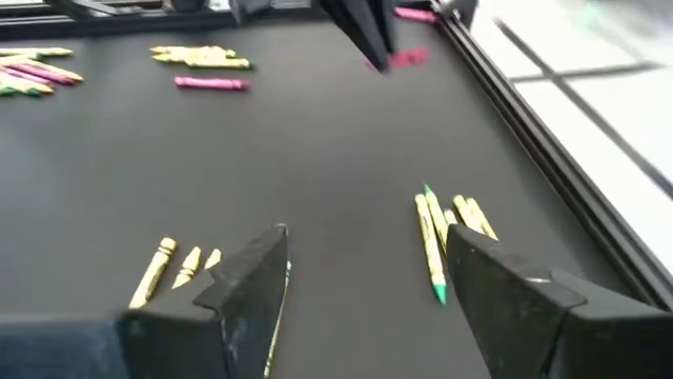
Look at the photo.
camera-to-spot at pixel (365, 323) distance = 9 inches
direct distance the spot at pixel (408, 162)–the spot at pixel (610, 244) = 7 inches
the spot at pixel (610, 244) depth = 10 inches
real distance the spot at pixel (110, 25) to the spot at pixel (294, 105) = 13 inches
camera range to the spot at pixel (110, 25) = 19 inches
